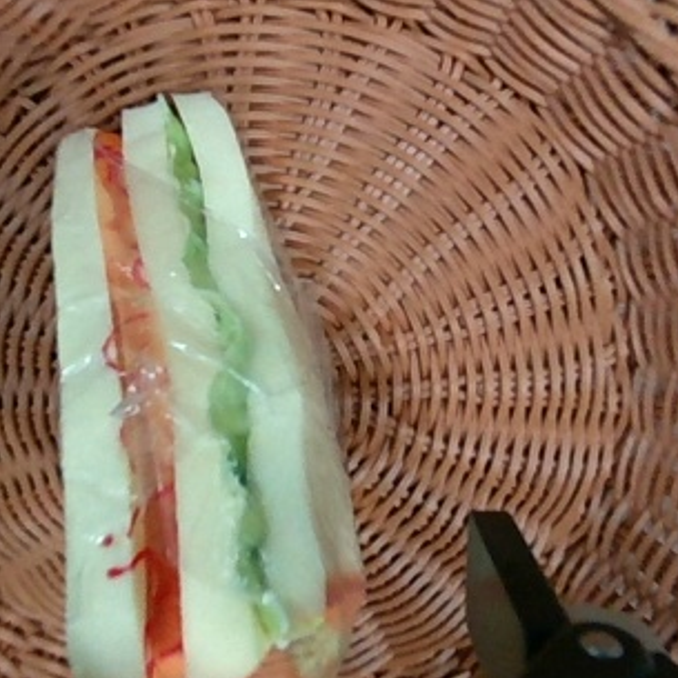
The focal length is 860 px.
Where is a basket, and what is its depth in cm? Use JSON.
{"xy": [561, 165], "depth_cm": 24.3}
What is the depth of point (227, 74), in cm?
24.1
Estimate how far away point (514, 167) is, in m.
0.24
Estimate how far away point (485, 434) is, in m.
0.25
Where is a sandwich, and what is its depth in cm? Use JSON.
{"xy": [187, 410], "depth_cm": 16.1}
